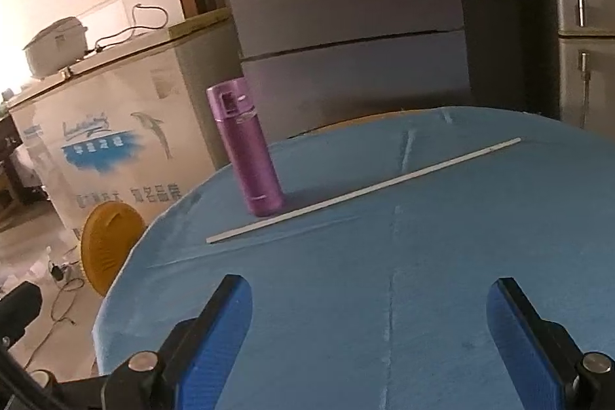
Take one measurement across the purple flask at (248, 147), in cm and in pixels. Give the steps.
Real size ≈ 5.4 cm
Edge pixels: (228, 154), (266, 142)
Size in pixels = √((266 - 228)² + (154 - 142)²) = 40 px
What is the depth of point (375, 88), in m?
0.91
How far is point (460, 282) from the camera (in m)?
0.45
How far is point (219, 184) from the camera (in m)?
0.76
